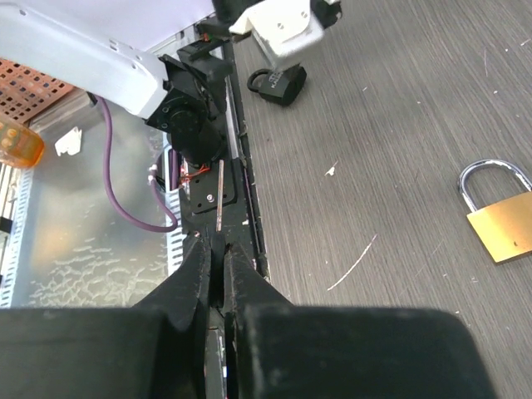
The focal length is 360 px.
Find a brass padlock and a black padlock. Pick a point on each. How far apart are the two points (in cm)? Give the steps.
Brass padlock: pixel (523, 224), depth ≈ 31.3 cm
Black padlock: pixel (281, 85), depth ≈ 49.6 cm
Difference in the image plane ≈ 25.9 cm
Depth difference = 49.6 − 31.3 = 18.3 cm
Straight-line distance = √(difference in the image plane² + depth difference²) = √(25.9² + 18.3²) = 31.7 cm
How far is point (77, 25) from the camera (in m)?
0.351
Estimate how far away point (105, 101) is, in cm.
68.6
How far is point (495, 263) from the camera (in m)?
0.321
